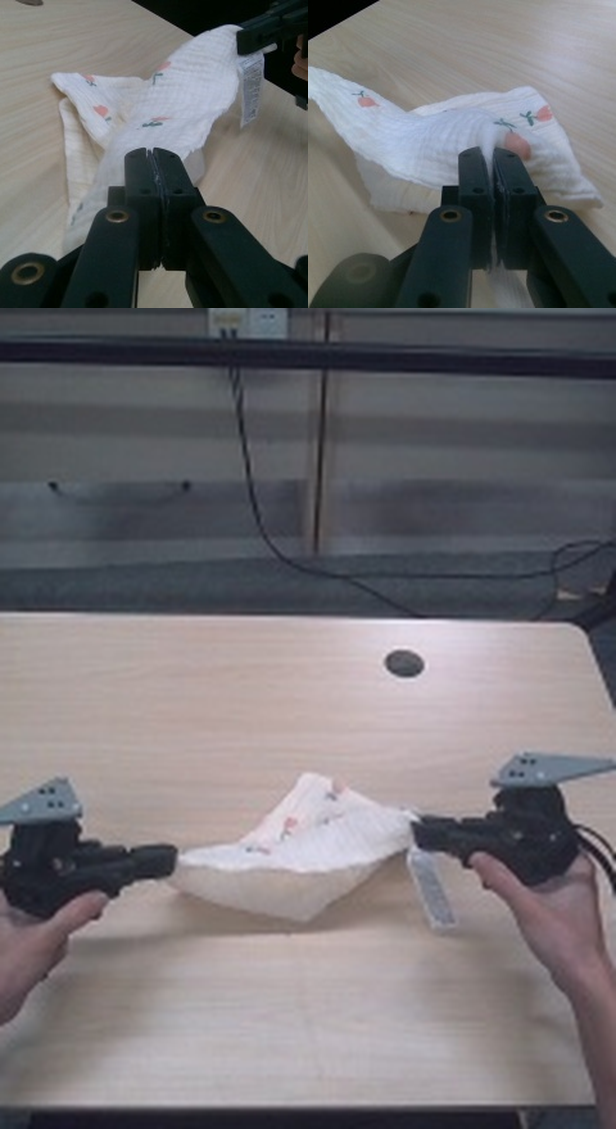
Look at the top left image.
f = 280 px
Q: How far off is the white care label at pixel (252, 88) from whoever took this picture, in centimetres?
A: 29.6 cm
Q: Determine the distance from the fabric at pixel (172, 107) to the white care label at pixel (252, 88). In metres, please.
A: 0.120 m
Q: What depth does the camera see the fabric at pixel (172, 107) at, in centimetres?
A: 21.8 cm
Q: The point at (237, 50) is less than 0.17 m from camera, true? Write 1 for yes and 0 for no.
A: 0
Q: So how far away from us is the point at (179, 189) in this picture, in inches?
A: 3.2 in
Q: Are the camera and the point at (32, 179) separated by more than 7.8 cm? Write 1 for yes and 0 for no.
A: 1
